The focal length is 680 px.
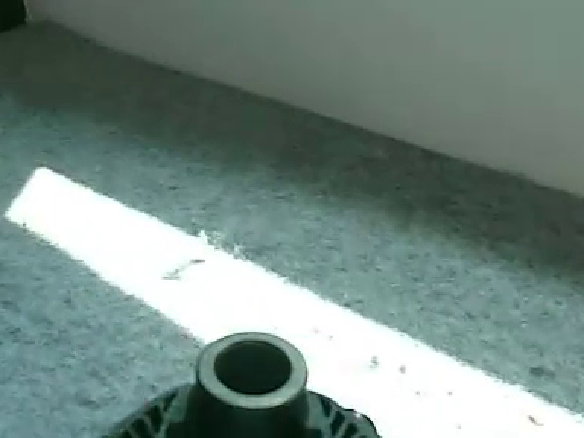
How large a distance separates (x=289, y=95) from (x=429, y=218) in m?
0.193

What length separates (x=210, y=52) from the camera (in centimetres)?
59.7

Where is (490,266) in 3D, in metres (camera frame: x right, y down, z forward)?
(0.110, 0.027, 0.381)

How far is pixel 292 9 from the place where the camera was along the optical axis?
531mm

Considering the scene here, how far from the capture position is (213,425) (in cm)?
11.3

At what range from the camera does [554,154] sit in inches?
17.86

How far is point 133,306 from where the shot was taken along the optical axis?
1.119 feet

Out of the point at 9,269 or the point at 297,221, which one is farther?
the point at 297,221

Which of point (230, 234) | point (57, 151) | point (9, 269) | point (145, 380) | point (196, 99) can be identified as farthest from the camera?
point (196, 99)

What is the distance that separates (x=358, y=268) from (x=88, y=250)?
0.151 metres

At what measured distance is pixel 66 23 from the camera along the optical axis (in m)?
0.699

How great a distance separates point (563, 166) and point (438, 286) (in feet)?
0.492

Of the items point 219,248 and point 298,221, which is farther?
point 298,221

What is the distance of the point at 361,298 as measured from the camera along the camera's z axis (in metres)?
0.352

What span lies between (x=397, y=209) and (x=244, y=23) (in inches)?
8.86

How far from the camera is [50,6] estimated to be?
0.703 m

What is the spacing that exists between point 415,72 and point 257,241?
0.182 meters

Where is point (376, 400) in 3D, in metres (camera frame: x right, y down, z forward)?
(0.037, 0.079, 0.293)

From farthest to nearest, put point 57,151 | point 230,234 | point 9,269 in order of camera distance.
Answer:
point 57,151, point 230,234, point 9,269

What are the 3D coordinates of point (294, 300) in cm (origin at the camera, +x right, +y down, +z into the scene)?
(0.1, 4.2, 35.0)

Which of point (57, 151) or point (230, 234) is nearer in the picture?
point (230, 234)

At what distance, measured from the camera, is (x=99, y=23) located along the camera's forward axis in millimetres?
670

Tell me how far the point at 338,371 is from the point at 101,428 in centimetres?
10.6
